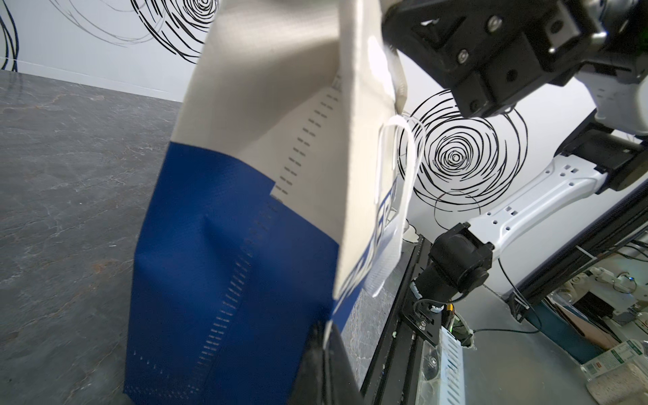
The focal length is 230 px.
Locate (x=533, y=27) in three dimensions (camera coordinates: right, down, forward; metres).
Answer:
(0.122, -0.096, 0.130)

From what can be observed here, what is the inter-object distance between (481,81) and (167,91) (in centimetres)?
72.9

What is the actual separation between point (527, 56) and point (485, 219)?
1.011ft

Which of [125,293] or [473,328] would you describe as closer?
[125,293]

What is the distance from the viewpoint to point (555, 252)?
0.578 meters

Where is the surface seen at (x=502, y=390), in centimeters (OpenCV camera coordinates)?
(29.1, 28.0, 36.3)

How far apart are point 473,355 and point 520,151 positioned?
49.0 cm

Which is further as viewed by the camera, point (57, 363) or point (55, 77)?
point (55, 77)

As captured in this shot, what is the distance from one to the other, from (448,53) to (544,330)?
77.7cm

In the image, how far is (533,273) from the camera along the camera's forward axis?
0.605 m

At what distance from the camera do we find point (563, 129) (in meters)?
0.541

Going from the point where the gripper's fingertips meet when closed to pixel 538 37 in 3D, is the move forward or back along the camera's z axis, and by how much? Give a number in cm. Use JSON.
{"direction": "forward", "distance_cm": 3.5}

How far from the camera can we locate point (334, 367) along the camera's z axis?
6.8 centimetres

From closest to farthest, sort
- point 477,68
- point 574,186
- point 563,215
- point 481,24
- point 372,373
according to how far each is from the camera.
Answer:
point 481,24, point 477,68, point 372,373, point 574,186, point 563,215

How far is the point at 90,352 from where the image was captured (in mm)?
176

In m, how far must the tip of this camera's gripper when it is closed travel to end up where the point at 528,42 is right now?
0.187

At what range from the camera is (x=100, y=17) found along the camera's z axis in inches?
18.00

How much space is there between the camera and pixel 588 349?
549 mm

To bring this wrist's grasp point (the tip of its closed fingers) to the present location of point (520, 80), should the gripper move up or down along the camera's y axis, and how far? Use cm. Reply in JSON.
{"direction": "up", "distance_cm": 12.3}

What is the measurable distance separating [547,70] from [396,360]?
0.333 metres

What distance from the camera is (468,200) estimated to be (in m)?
0.661

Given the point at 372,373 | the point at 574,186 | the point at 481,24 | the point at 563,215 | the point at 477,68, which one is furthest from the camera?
the point at 563,215

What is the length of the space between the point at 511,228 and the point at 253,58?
43.4cm

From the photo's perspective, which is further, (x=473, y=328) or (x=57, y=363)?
(x=473, y=328)

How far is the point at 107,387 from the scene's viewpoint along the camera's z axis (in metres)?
0.167

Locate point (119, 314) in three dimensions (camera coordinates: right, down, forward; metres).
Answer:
(-0.181, 0.092, 0.203)

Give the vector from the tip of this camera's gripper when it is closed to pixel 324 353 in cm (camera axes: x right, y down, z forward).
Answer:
(0.1, -0.6, -2.2)
